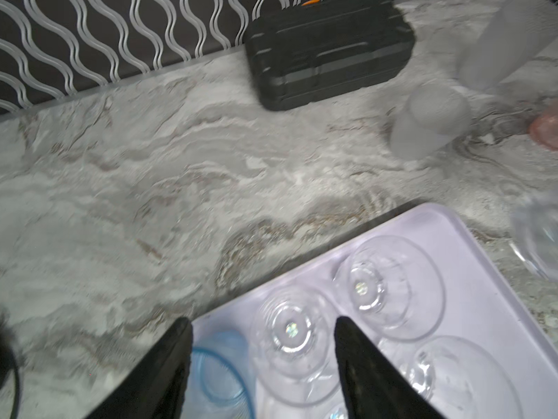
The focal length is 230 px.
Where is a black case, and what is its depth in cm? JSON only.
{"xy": [326, 48], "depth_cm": 33.9}
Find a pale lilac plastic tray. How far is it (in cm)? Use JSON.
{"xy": [487, 316], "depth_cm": 27.2}
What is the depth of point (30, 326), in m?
0.286
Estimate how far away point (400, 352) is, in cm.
26.5
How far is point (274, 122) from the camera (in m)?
0.380
